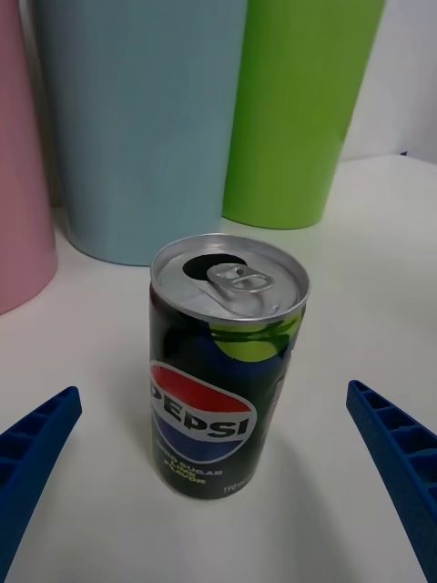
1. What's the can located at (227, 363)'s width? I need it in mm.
About 49 mm.
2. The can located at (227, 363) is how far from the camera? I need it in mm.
About 106 mm.
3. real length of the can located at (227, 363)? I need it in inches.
About 4.3 in.
